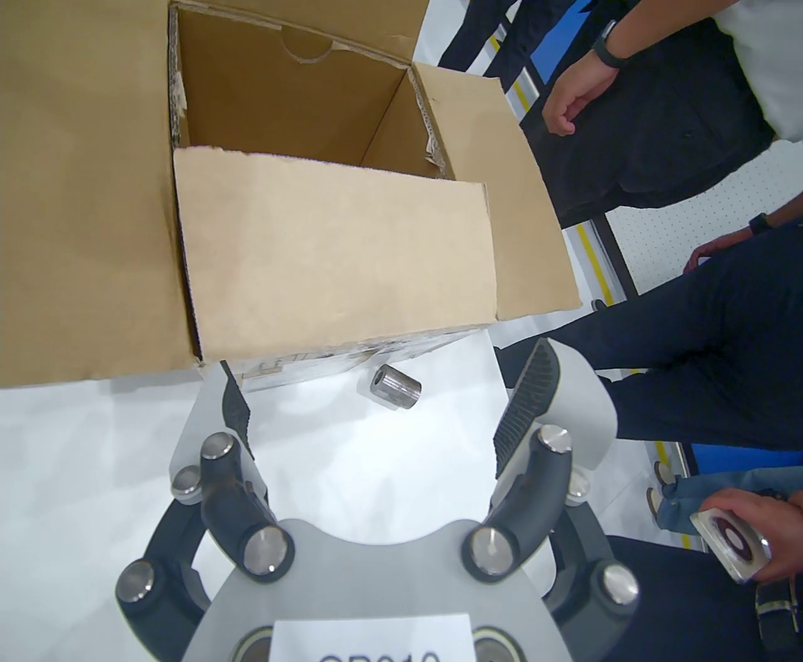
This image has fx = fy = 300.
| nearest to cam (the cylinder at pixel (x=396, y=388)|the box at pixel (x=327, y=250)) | The box |
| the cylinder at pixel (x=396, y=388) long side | 2.2 inches |
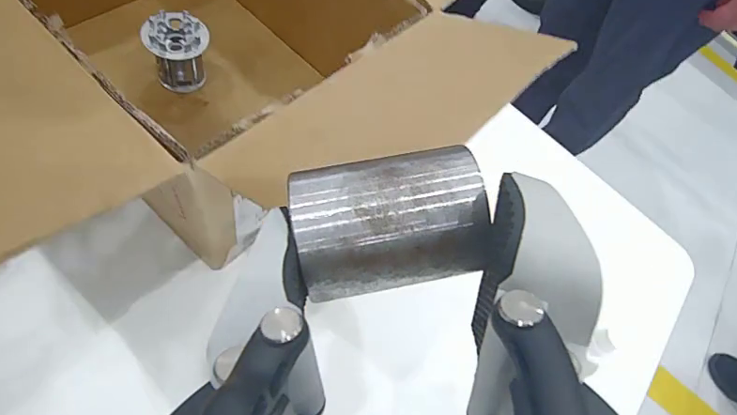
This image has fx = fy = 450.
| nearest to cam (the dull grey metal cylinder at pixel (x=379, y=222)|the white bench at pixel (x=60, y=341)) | The dull grey metal cylinder |
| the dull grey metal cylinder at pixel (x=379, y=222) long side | 2.0 inches |
